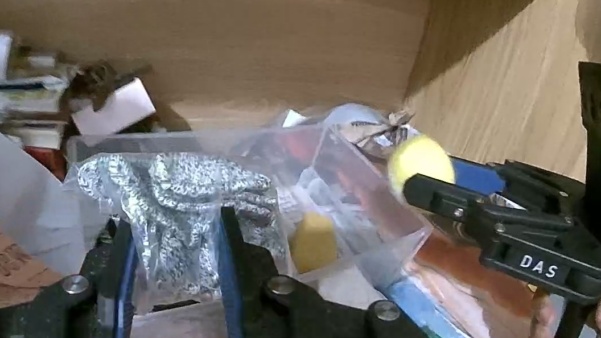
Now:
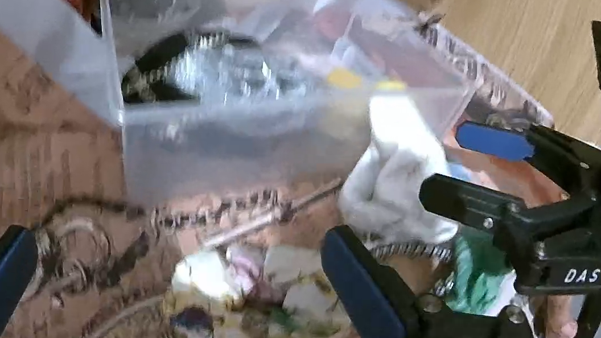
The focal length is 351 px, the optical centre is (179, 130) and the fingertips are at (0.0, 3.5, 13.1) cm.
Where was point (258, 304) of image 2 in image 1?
out of view
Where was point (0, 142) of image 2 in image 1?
out of view
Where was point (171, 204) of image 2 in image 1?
out of view
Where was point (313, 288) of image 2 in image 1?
out of view
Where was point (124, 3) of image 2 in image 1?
[94, 151]
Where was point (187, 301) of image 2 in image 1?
out of view
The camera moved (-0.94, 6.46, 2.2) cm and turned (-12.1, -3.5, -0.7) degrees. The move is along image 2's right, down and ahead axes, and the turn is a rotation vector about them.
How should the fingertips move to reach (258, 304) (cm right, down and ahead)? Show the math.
In image 1: out of view, so can't triangulate
Depth by eye ~ 14.3 cm
Right of the camera ~ 3.6 cm
Down from the camera ~ 7.9 cm
Offset = (right, down, depth) - fingertips = (3.6, 7.9, 14.3) - (0.0, 3.5, 13.1) = (3.6, 4.4, 1.2) cm
Would closing now pinch that exact spot? no
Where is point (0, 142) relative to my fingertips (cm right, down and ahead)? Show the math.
In image 1: out of view, so can't triangulate
Depth by eye ~ 21.5 cm
Right of the camera ~ -12.1 cm
Down from the camera ~ 0.8 cm
Offset = (right, down, depth) - fingertips = (-12.1, 0.8, 21.5) - (0.0, 3.5, 13.1) = (-12.1, -2.7, 8.4) cm
Would closing now pinch that exact spot? no
